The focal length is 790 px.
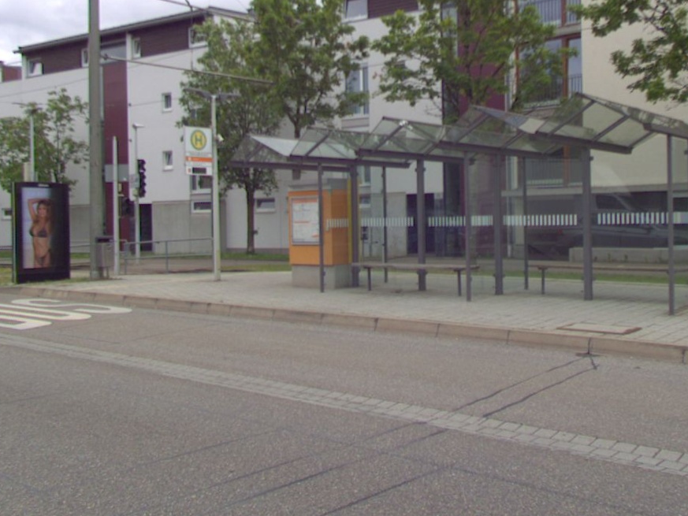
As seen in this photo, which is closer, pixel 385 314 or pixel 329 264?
pixel 385 314

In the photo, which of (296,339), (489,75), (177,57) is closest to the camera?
(296,339)

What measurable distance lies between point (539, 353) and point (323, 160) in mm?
6204

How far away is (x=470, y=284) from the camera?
14.7m

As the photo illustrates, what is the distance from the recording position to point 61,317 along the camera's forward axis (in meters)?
13.4

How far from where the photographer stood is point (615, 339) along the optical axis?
843 cm

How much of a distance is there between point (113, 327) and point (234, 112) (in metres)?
19.7

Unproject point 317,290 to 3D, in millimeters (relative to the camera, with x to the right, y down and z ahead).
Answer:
(-498, 576, 14479)

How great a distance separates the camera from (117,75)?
127ft

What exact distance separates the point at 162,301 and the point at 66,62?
102ft

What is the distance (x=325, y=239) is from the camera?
14.3 meters

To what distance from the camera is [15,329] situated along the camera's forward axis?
1218 centimetres

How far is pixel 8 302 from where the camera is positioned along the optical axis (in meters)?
16.1

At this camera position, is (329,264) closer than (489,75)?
Yes

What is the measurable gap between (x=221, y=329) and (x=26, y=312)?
5029 mm

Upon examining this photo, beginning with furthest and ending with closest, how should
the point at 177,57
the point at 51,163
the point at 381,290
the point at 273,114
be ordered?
the point at 51,163 > the point at 177,57 > the point at 273,114 > the point at 381,290

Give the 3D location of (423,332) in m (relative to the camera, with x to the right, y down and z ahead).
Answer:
(1.01, 0.91, 10.05)

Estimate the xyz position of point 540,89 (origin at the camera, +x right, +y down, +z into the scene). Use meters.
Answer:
(5.07, -4.24, 20.15)

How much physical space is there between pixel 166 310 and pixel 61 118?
2819 cm

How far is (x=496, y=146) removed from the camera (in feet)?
40.4

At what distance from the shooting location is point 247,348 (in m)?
9.69

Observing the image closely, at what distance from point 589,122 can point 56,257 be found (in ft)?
56.7

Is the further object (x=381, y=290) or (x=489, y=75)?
(x=489, y=75)
